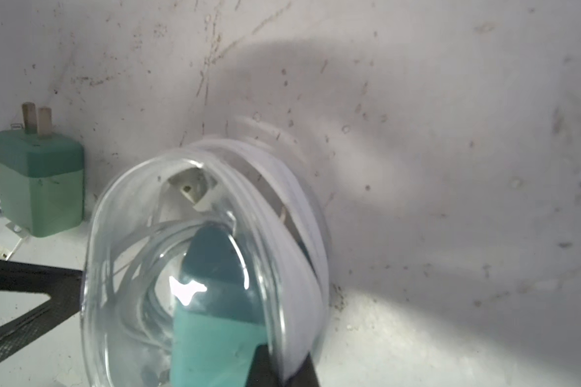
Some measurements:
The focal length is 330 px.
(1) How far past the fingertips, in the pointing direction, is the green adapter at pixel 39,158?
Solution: Looks like 3.3 inches.
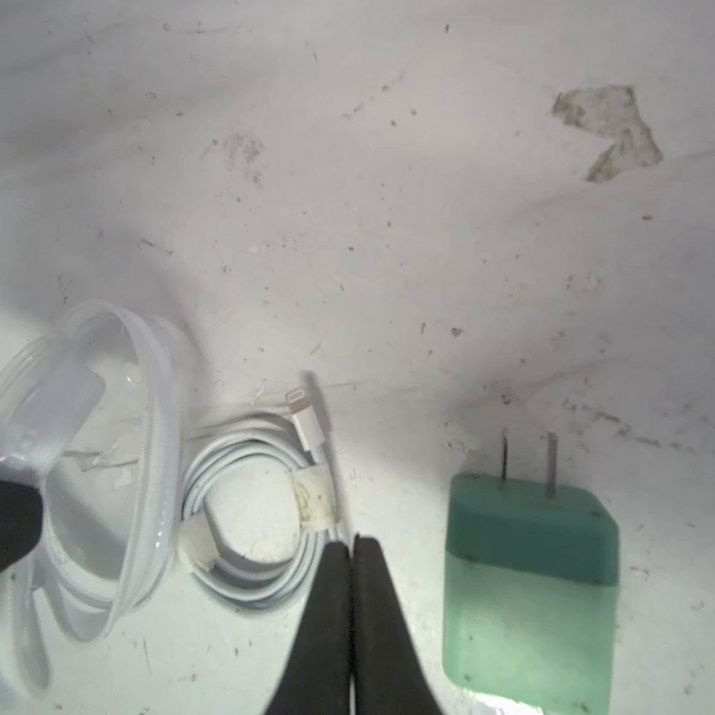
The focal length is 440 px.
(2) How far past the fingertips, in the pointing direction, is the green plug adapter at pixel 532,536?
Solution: Looks like 0.5 inches.
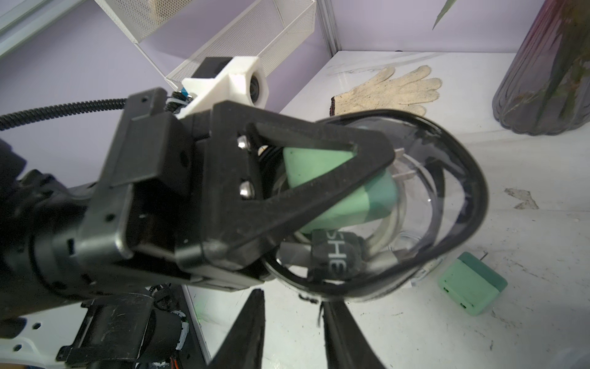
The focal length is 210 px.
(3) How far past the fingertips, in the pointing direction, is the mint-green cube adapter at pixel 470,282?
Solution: Looks like 3.4 inches.
